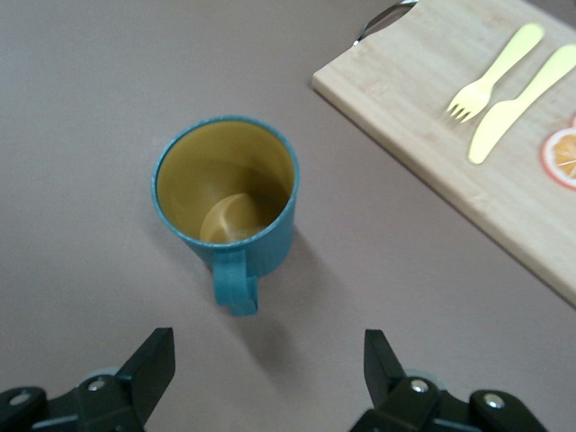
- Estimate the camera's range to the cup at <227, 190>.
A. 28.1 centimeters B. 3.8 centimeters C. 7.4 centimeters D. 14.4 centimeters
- A
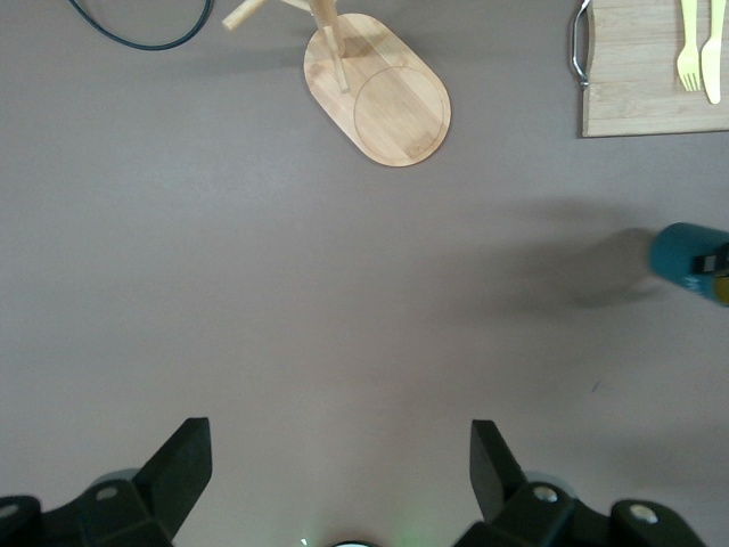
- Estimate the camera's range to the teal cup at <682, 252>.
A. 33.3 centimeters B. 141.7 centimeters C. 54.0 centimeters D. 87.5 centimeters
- C
